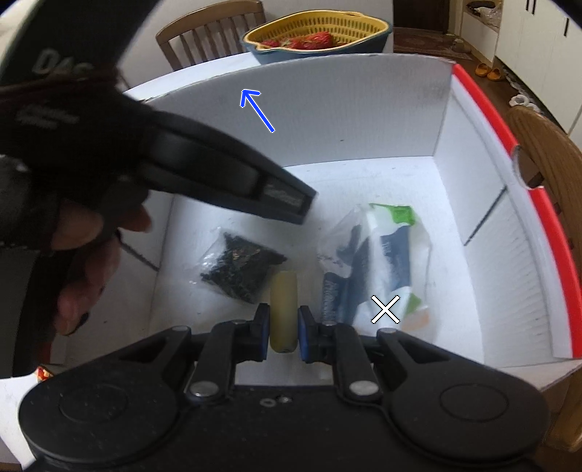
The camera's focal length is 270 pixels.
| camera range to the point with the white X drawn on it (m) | 0.127 |
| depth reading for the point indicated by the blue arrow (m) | 0.183 |
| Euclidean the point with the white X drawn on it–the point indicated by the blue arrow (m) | 0.181 |
